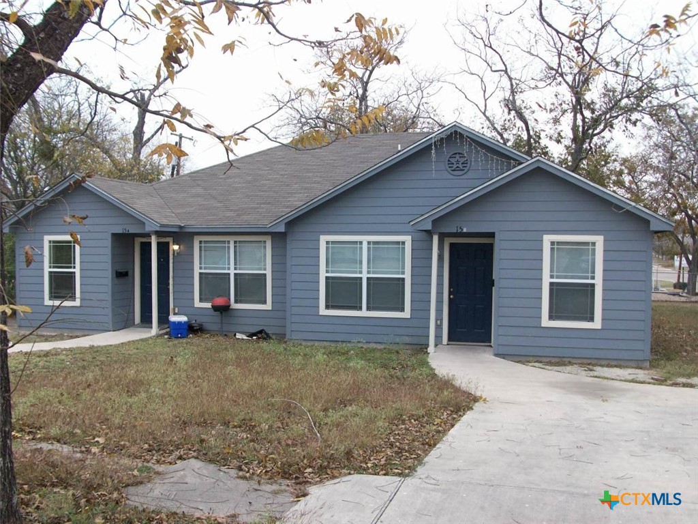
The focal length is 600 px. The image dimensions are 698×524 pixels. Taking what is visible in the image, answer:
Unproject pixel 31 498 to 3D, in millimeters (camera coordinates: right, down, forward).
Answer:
(-2434, 1808, 4555)

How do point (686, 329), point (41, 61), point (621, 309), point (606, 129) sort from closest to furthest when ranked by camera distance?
1. point (41, 61)
2. point (621, 309)
3. point (686, 329)
4. point (606, 129)

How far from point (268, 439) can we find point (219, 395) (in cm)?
184

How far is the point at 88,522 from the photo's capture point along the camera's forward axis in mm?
4141

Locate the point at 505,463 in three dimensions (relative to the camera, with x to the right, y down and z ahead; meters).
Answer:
(1.43, 1.84, 5.43)

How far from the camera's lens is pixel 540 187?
10.8m

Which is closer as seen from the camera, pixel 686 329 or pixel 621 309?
pixel 621 309

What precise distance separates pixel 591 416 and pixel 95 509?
5.45 m

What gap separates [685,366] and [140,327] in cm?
1163

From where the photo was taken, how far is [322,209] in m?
12.6

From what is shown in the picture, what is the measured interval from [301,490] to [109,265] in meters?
10.5

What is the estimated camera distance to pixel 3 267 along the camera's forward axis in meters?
4.04

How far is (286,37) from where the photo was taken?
5910mm

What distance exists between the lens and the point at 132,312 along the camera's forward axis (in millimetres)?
14586

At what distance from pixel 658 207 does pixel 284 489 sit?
24439 mm

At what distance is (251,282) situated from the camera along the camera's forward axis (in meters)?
13.7

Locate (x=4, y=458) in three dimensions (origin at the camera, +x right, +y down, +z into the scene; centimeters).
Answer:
(-227, 129, 391)

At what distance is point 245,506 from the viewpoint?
455 cm

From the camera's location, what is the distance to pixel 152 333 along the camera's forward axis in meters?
13.6

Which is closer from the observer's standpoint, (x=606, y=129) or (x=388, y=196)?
(x=388, y=196)

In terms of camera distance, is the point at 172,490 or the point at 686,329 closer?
the point at 172,490

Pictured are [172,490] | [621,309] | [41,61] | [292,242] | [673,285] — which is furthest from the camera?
[673,285]

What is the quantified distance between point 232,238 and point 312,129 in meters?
8.96
